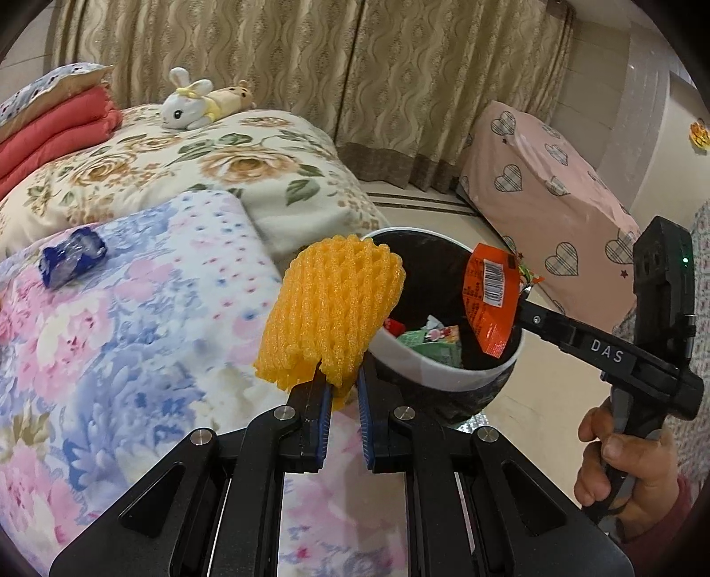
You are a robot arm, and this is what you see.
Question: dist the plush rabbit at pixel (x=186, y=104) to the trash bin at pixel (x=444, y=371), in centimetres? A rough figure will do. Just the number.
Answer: 83

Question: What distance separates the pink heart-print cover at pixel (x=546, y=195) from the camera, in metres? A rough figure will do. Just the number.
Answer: 1.10

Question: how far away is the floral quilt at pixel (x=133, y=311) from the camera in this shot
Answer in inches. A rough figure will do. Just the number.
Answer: 8

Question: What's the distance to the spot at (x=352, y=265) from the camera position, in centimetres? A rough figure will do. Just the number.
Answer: 12

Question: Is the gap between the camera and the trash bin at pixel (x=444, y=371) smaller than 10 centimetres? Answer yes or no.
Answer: No.

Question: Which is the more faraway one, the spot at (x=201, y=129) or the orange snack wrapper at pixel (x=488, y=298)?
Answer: spot at (x=201, y=129)

